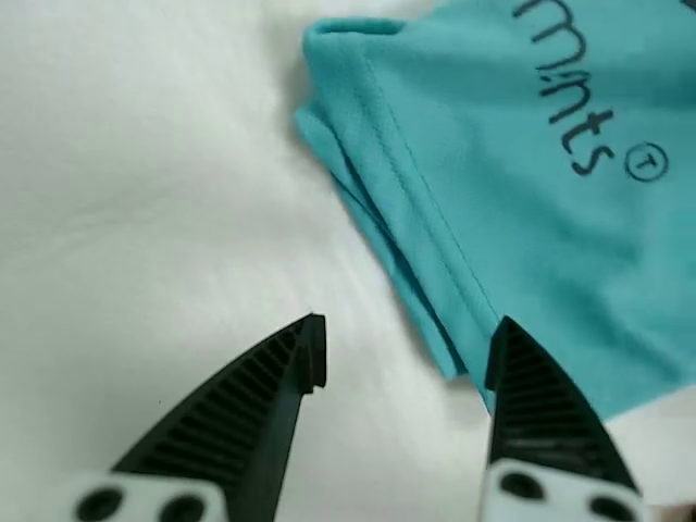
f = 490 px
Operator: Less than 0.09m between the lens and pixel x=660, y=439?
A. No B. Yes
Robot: A.
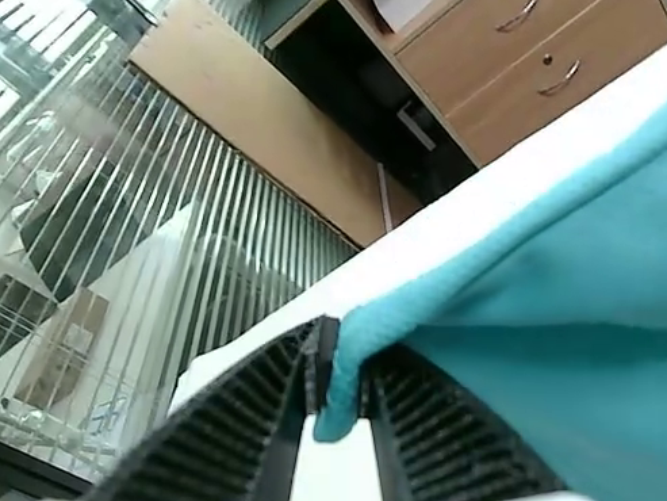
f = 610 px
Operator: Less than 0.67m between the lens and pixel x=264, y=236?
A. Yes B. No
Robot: B.
